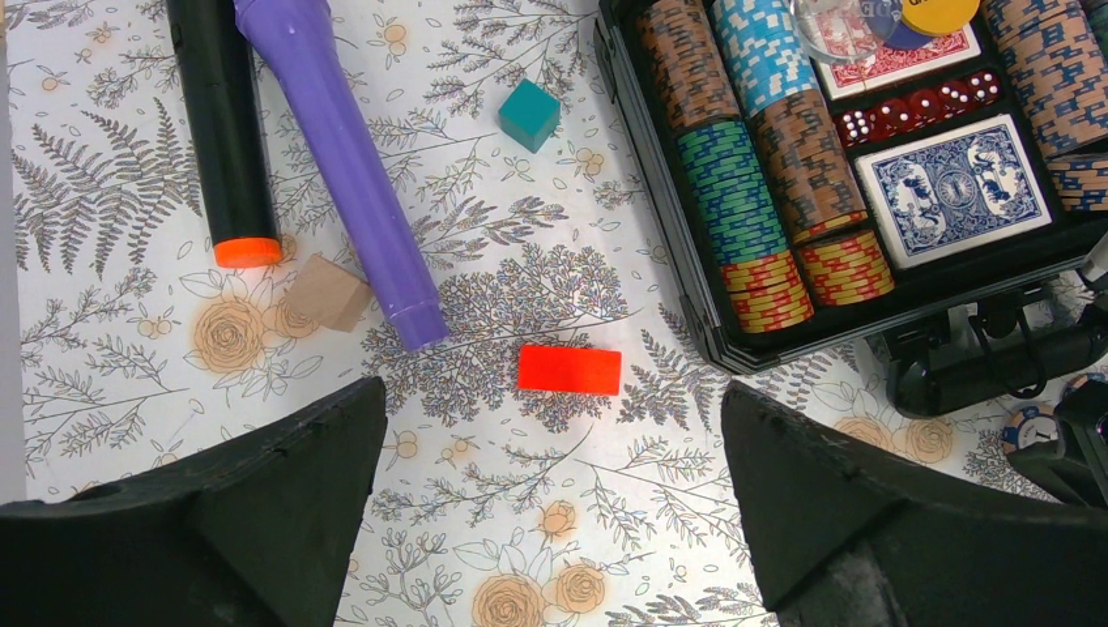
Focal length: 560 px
Judging by the image, how wide do you think the blue card deck located at (951, 186) is? A rough figure will do.
=> 6 centimeters
The blue card deck located at (951, 186) — depth? A rough figure will do.
=> 30 centimeters
From this photo, how wide is the red block located at (579, 371)? A rough figure will do.
=> 2 centimeters
How much length does the red block located at (579, 371) have? A rough figure will do.
=> 5 centimeters
Give me the longest visible dimension of the blue card deck located at (951, 186). A rough figure will do.
=> 9 centimeters
